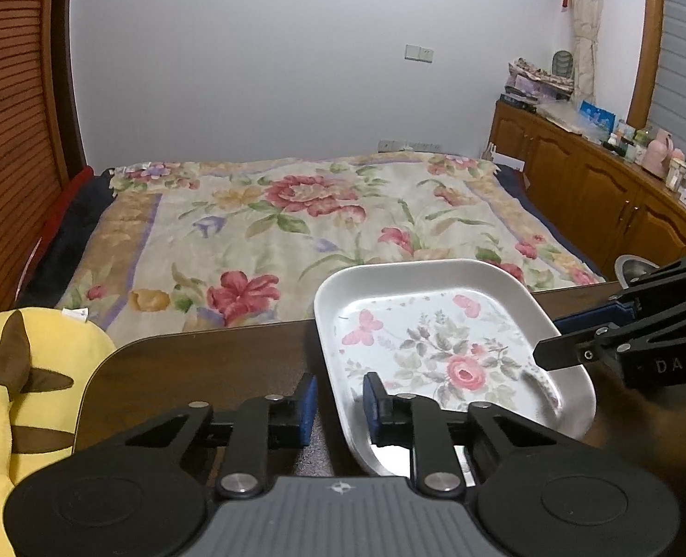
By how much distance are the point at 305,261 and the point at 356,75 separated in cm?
143.1

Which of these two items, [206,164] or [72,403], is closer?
[72,403]

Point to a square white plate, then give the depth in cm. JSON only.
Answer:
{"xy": [438, 346], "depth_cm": 19.7}

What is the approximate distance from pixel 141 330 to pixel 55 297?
0.228 m

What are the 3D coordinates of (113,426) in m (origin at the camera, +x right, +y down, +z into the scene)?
(-0.122, 0.075, 0.140)

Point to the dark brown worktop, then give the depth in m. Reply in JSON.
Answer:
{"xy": [211, 365], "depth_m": 0.179}

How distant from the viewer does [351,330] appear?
0.663 ft

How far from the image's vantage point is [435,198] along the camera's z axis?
3.274 feet

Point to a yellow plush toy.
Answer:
[12, 374]

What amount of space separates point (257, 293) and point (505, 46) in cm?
212.8

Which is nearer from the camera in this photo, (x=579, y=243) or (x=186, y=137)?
(x=579, y=243)

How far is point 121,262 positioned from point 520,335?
0.714 meters

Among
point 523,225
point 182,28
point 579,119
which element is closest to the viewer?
point 523,225

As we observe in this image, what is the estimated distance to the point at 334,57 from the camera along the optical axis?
1.555m

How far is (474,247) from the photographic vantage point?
80.8 centimetres

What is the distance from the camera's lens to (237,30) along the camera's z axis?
134.0 centimetres

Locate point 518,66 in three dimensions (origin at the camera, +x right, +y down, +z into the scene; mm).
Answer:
(1064, -1324, 1626)

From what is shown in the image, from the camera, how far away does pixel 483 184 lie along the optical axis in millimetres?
1133

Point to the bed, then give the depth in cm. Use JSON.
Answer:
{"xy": [304, 225], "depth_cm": 80.5}

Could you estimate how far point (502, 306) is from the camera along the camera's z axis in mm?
224

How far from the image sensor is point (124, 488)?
0.155ft
